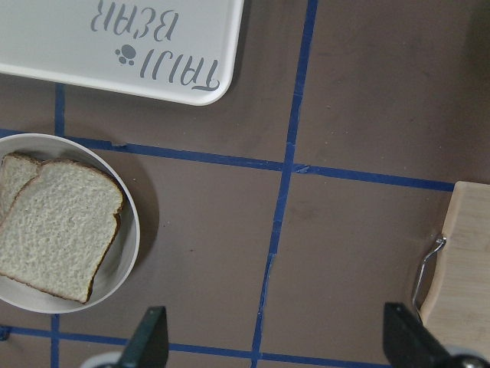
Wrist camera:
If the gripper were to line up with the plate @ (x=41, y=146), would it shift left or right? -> left
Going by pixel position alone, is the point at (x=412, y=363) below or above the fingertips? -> below
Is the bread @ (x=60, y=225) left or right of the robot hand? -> left
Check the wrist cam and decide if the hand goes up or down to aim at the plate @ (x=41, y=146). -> up
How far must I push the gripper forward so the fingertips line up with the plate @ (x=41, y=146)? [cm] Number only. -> 21.3
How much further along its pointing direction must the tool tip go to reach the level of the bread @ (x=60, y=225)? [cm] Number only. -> 19.9
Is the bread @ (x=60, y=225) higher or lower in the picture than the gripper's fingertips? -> higher
